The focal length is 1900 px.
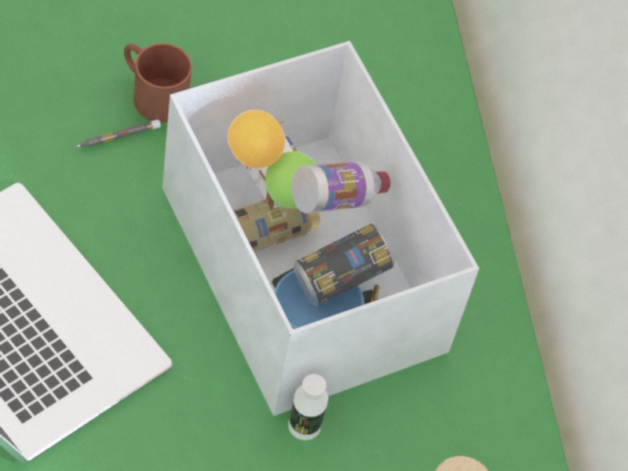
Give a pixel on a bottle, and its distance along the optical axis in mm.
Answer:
(337, 186), 2441 mm

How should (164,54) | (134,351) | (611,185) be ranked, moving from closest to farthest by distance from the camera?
(611,185) < (134,351) < (164,54)

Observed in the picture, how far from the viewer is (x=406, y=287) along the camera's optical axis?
260.5 centimetres

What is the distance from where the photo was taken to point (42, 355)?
247.6cm

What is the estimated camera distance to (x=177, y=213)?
261.4 centimetres

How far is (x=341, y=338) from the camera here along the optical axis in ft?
7.784

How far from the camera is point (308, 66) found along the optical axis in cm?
254.4

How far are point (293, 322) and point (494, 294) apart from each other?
29.5cm

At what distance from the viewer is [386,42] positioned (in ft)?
9.288

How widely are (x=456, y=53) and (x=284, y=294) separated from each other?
0.524 m

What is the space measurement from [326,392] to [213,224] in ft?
0.860

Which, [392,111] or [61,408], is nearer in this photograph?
[61,408]

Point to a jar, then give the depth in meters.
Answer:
(274,224), 2.568 meters

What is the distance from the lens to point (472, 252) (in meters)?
2.652

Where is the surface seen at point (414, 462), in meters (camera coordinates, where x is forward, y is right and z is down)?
(2.469, 0.131, 0.295)

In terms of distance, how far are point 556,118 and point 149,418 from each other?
669mm

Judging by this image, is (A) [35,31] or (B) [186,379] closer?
(B) [186,379]

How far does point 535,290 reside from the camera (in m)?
2.690

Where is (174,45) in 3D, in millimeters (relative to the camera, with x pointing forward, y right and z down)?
(2680, -196, -267)
